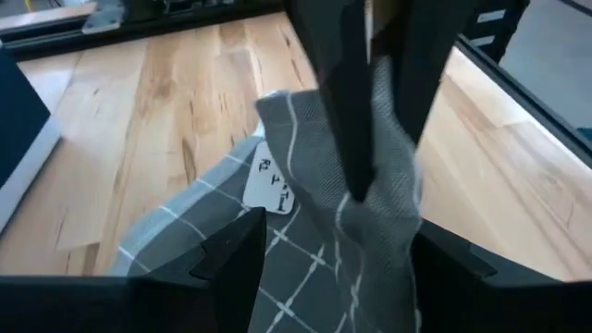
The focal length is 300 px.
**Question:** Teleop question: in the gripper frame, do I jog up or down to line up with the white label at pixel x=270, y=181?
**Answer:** Down.

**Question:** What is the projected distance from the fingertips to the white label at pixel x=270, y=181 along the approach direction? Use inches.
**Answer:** 4.5 in.

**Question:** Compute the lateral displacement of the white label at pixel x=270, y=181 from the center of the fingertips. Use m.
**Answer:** Left: 0.032 m.

